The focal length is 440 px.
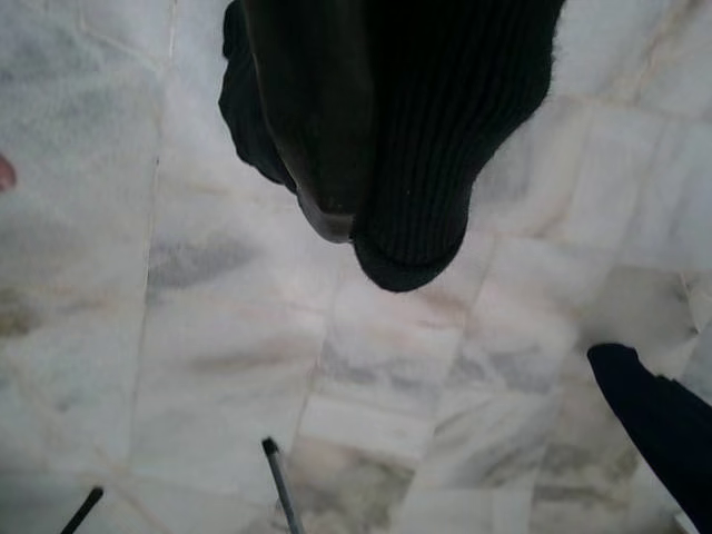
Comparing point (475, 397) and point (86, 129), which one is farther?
point (475, 397)

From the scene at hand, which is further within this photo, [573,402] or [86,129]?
[573,402]

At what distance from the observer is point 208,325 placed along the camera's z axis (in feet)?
2.589

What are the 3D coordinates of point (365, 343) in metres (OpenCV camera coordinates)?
(0.013, 0.133, 0.859)

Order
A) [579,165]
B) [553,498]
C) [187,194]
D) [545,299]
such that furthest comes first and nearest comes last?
[553,498], [545,299], [579,165], [187,194]

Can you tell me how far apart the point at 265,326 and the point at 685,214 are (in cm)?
84.7

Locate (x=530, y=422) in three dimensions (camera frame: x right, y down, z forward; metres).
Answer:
(0.399, 0.346, 1.036)

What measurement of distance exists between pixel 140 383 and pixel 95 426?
13.8cm

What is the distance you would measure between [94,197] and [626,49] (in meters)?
0.863

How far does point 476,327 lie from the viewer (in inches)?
35.00

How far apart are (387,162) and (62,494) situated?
1128 millimetres

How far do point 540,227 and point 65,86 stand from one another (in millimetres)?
785

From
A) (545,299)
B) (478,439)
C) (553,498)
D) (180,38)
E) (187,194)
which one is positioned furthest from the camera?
(553,498)

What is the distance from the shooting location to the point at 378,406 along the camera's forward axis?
932 millimetres

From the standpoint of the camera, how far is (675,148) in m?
0.809

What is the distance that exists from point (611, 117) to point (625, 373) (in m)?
0.460

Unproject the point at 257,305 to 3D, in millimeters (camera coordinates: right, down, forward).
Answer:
(-179, 56, 788)

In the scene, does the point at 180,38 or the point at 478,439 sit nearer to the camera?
the point at 180,38

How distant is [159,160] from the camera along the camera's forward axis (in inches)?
25.95

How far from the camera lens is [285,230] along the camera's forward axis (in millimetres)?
737

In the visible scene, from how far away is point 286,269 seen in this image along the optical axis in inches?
30.22

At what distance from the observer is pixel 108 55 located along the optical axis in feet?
1.928

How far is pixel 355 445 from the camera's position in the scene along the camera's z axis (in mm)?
969
